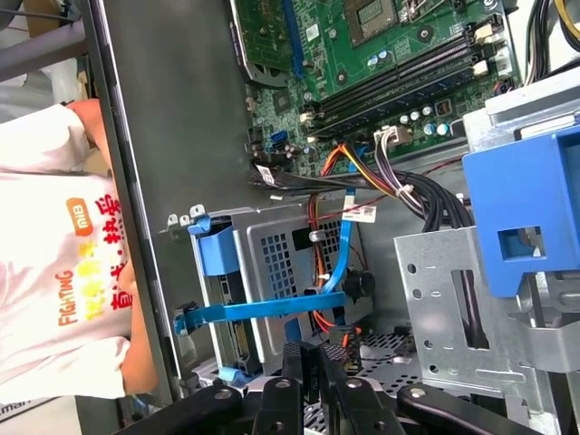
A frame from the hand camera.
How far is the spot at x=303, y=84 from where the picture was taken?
0.340 m

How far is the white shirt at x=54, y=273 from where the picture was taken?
0.639 m

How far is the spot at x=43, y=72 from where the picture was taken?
2.019 m

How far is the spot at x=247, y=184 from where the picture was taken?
0.374 m

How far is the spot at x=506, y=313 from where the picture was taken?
0.118 m

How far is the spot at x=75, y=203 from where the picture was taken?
0.666 m

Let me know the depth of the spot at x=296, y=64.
0.327 m

